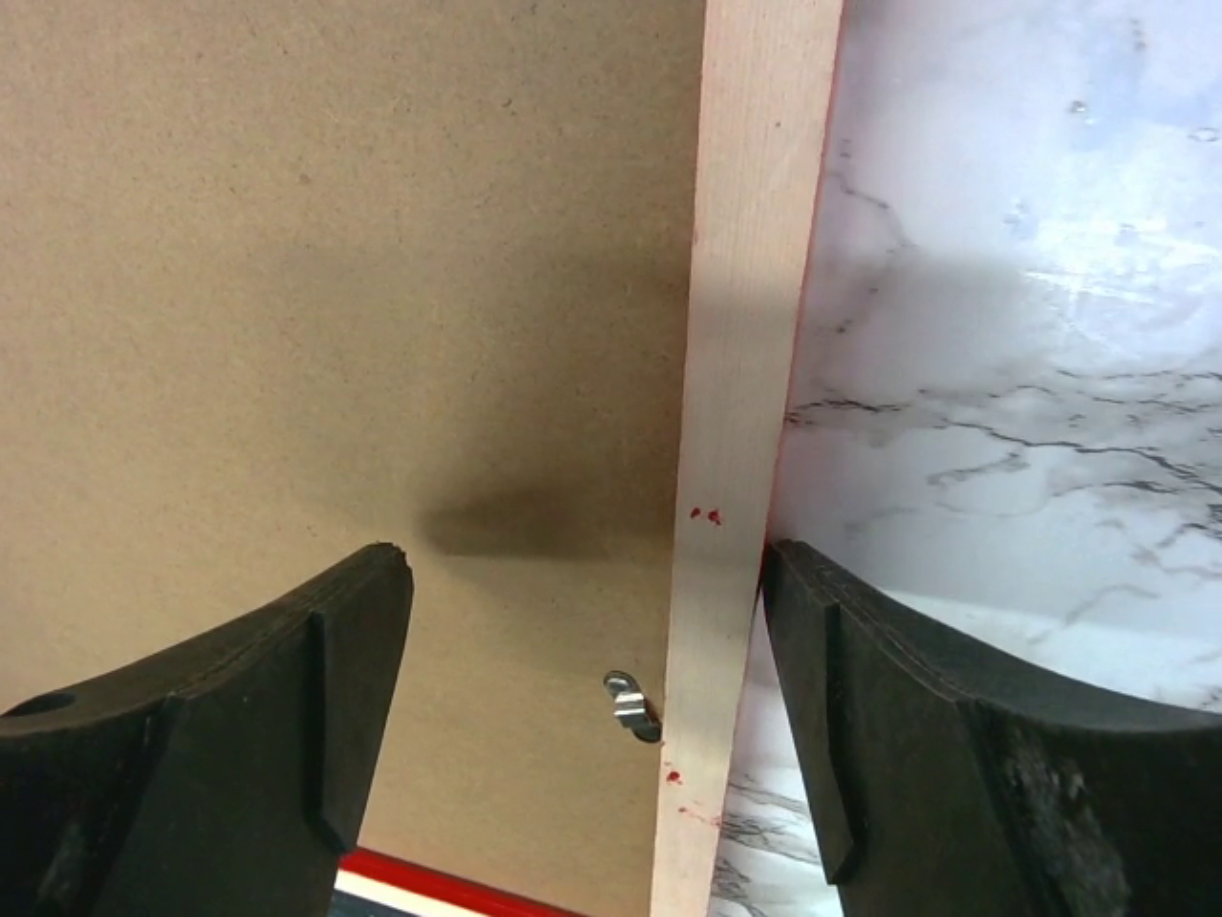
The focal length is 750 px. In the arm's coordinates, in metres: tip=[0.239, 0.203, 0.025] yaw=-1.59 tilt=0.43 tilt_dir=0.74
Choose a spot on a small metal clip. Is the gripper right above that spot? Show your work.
Small metal clip: pixel (634, 711)
Where the gripper would land: (594, 544)
Error right in the image ~ 0.009 m
Error up in the image ~ -0.048 m
Image right, in the arm's axes = (cos(yaw), sin(yaw)) = (cos(-1.59), sin(-1.59)) = (-0.019, -1.000)
Image up, in the arm's axes = (-sin(yaw), cos(yaw)) = (1.000, -0.019)
Move = error right * image right + error up * image up = 0.009 * (-0.019, -1.000) + (-0.048) * (1.000, -0.019) = (-0.048, -0.008) m
New position = tip + move = (0.239, 0.203) + (-0.048, -0.008) = (0.191, 0.195) m
Distance to move = sqrt((-0.048)**2 + (-0.008)**2) = 0.049 m
Lined up (within 0.02 m)? 0.049 >= 0.02, so no
